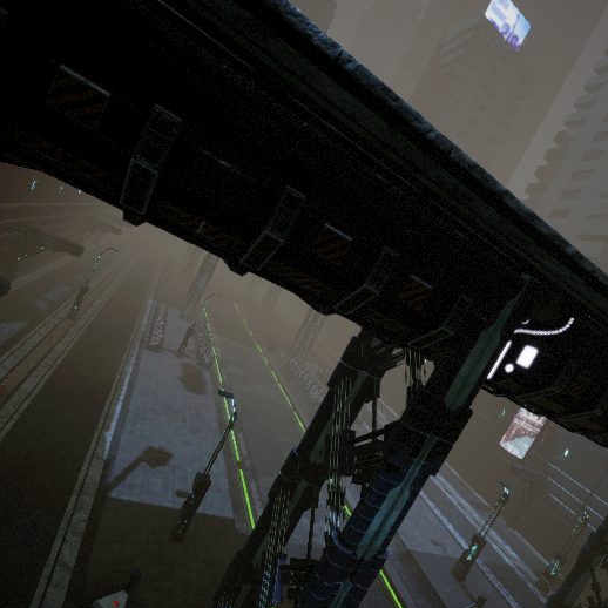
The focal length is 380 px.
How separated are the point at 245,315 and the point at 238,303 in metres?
7.55

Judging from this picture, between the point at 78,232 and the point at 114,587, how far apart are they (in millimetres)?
38697

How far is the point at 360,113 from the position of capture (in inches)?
147

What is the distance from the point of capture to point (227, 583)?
8.75 metres

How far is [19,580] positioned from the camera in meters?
9.72

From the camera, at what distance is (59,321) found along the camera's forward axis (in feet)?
83.4

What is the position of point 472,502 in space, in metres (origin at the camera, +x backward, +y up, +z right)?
(-29.31, -16.20, 13.73)

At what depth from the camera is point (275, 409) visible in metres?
31.4

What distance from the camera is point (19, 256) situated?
24765 mm

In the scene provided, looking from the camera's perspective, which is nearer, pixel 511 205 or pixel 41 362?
pixel 511 205

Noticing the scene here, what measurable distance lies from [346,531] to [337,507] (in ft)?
2.00

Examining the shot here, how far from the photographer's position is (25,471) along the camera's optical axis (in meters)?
13.0

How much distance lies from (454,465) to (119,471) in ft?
103

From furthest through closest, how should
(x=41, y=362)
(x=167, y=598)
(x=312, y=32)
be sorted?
1. (x=41, y=362)
2. (x=167, y=598)
3. (x=312, y=32)

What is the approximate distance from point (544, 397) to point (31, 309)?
94.2 feet

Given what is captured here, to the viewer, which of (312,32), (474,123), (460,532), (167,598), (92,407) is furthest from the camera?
(474,123)

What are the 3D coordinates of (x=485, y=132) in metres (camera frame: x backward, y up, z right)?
(-72.13, 32.79, 34.95)

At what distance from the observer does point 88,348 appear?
77.7 feet

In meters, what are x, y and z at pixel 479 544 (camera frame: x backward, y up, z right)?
(-18.14, -12.16, 8.90)

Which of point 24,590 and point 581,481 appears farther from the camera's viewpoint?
point 581,481

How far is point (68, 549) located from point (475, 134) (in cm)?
8247

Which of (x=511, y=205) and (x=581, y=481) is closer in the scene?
(x=511, y=205)

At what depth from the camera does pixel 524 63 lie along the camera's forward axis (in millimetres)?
71014
